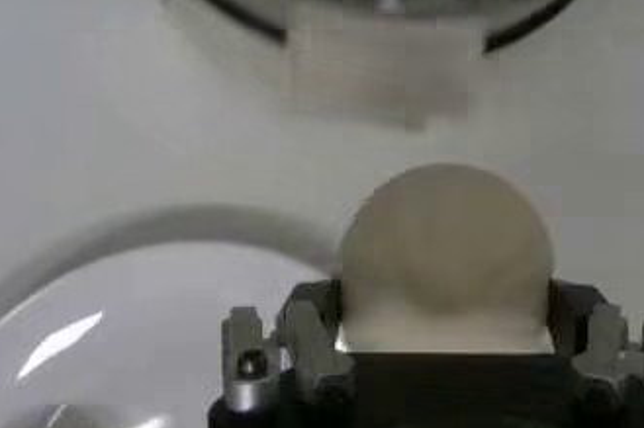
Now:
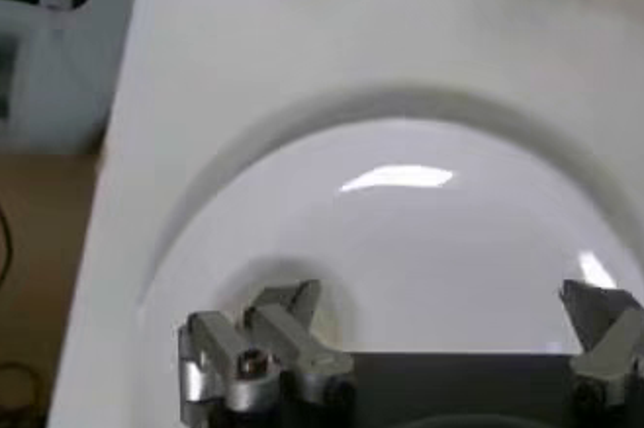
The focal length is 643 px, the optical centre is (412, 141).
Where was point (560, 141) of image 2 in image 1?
[312, 238]
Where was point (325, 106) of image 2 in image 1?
[76, 245]
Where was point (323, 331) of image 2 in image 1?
out of view
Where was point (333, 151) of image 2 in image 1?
[82, 289]
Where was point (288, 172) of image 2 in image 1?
[37, 318]
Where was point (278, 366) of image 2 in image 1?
on the gripper
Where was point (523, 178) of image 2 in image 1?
[274, 280]
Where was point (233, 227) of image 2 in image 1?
out of view
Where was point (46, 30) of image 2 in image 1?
out of view
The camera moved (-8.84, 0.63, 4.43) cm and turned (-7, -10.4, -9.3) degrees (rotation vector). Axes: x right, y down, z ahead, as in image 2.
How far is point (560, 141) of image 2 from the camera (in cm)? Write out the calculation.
In image 1: (312, 238)
Lens distortion: small
Without the rotation = (312, 238) rotated by (7, 10.4, 9.3) degrees = (422, 150)
Parallax in x = 422 - 560 = -138 px
Pixels from centre = 422 - 412 = 10 px
Depth = (focal length * move right - pixels from centre * move ahead) / parallax = (643 * (-8.84) - 10 * 4.43) / (-138) = (-5684.12 - 44.3) / (-138) = -5728.42 / (-138) = 41.5 cm
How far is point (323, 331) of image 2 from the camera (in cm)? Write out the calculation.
In image 1: out of view, so can't triangulate
Depth: about 39.1 cm
